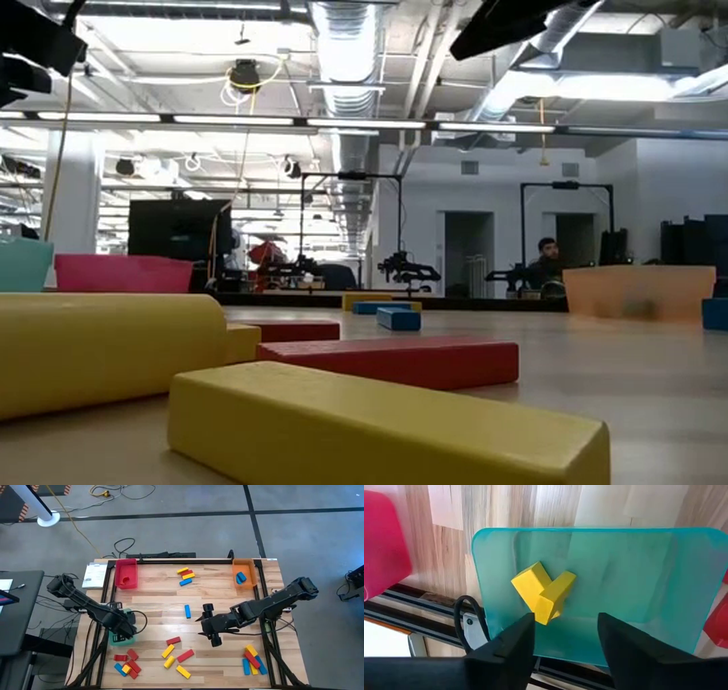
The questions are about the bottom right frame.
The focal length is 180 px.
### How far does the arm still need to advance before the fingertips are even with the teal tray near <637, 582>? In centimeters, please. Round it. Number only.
10

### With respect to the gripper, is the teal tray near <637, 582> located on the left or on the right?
right

